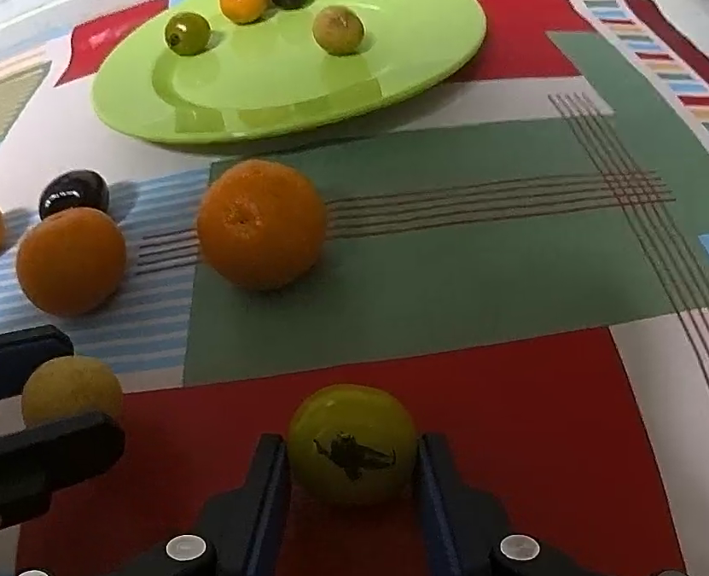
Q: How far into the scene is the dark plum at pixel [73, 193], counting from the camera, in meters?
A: 0.187 m
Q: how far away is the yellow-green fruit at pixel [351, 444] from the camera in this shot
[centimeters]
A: 10.5 cm
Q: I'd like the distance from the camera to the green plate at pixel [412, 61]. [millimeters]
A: 234 mm
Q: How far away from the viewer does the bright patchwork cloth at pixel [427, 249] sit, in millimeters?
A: 177 mm
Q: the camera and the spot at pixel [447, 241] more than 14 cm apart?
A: Yes
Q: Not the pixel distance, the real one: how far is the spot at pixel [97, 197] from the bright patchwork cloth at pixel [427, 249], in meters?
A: 0.131 m
